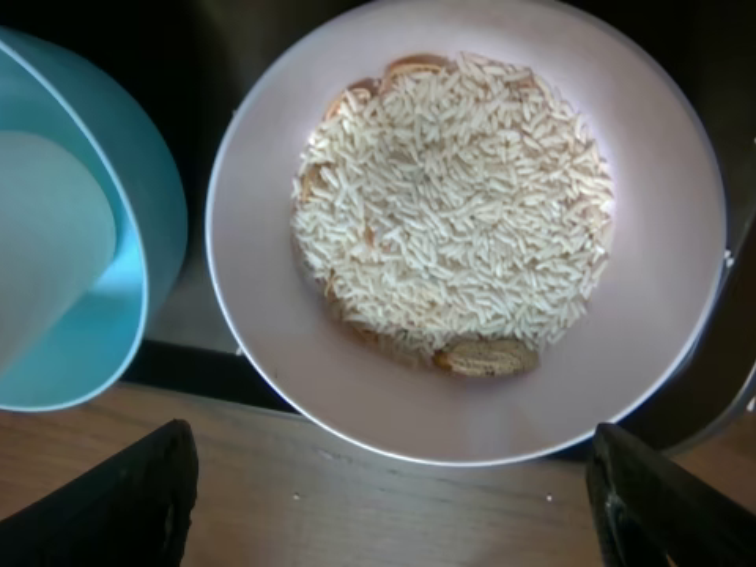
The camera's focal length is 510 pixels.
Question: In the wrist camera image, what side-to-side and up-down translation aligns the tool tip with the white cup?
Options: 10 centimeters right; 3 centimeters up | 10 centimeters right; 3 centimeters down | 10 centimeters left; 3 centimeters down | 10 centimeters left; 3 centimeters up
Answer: 10 centimeters left; 3 centimeters up

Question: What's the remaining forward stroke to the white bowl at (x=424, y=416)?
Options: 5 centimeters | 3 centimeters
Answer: 5 centimeters

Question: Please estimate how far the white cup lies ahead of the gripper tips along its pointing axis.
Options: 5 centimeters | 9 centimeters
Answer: 5 centimeters

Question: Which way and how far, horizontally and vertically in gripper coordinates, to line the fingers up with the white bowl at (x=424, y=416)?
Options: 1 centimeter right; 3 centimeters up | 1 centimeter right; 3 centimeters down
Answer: 1 centimeter right; 3 centimeters down

